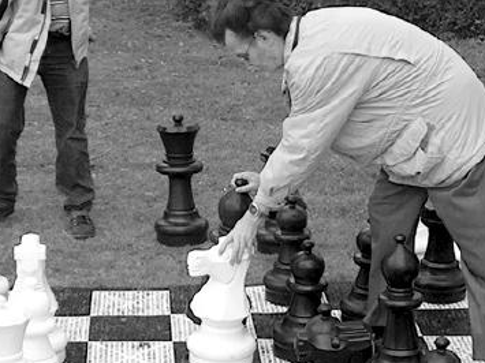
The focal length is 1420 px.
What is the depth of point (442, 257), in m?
5.422
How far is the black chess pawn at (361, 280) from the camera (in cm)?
505.1
